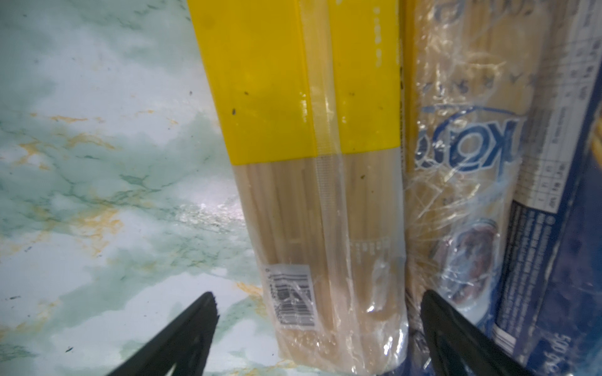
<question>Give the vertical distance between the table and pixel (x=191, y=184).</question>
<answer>approx. 0.0 in</answer>
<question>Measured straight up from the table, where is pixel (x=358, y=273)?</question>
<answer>approx. 1.6 in</answer>
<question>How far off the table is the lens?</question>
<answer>approx. 4.5 in</answer>
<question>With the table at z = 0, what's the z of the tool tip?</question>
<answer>approx. 1.5 in</answer>
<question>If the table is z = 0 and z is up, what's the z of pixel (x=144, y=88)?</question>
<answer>approx. 0.0 in</answer>
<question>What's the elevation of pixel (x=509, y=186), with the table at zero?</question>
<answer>approx. 1.4 in</answer>
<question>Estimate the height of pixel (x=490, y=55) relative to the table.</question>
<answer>approx. 1.3 in</answer>
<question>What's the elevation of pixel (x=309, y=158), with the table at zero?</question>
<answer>approx. 1.4 in</answer>
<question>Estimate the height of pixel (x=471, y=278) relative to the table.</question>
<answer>approx. 1.5 in</answer>
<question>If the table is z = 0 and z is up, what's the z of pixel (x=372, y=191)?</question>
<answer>approx. 1.6 in</answer>
